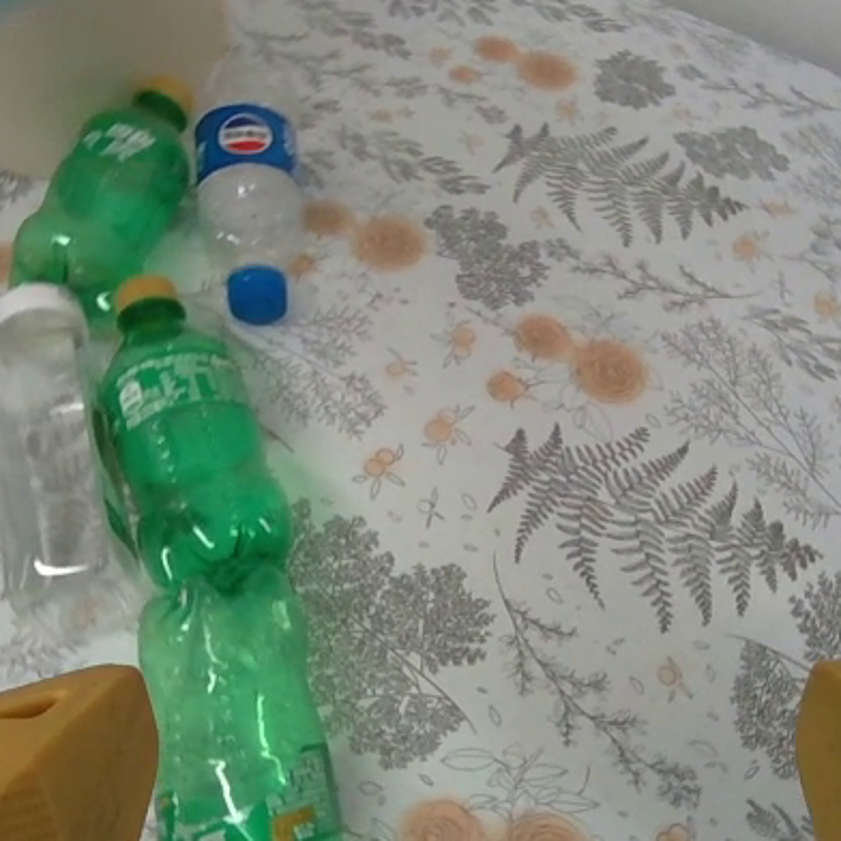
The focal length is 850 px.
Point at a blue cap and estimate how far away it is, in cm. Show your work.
Position in the image: (258, 286)
Edge pixels: (257, 264), (257, 325)
Span in pixels = 325 - 264 = 61 px
Actual span ≈ 3.1 cm
Distance = focal length × actual span / span in pixels = 850 × 3.1 / 61 = 43.2 cm
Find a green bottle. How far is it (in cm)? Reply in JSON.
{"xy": [119, 187], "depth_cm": 42.7}
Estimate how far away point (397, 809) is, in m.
0.329
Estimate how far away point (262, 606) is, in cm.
31.4
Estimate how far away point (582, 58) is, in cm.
59.4
